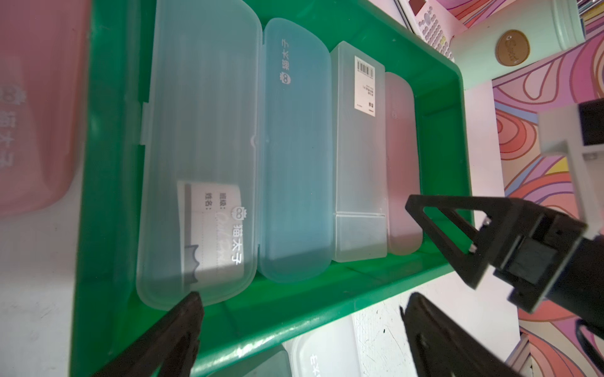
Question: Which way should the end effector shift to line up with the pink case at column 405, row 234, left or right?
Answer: Right.

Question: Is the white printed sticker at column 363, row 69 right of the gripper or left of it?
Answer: Right.

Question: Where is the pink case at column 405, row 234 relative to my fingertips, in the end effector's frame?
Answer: Right 126mm, down 78mm, forward 141mm.

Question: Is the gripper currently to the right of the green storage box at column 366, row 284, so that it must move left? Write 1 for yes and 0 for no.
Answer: 0

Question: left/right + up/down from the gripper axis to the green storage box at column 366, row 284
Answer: Right 53mm, down 62mm.

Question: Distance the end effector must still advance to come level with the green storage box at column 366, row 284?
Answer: 60mm.

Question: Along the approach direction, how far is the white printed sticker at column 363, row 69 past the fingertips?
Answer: 195mm.

